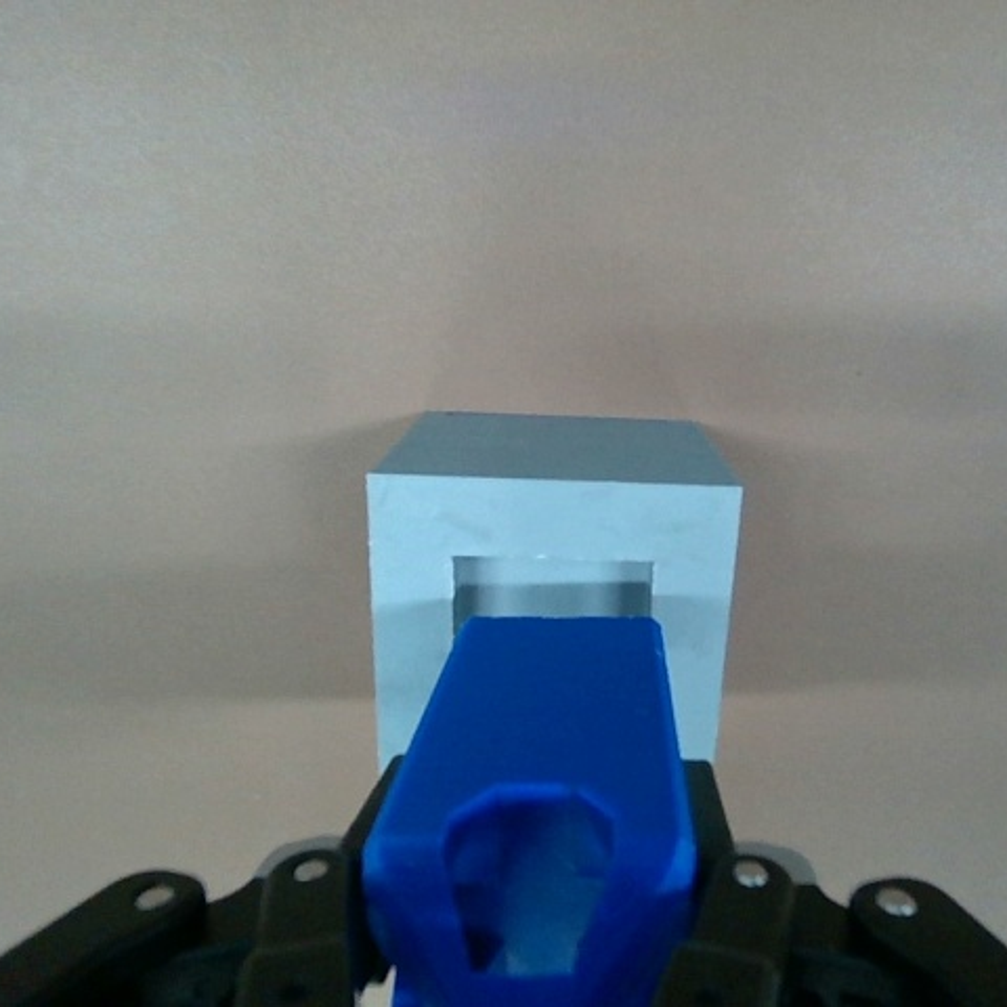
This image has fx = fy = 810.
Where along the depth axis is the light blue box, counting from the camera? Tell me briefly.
0.195 m from the camera.

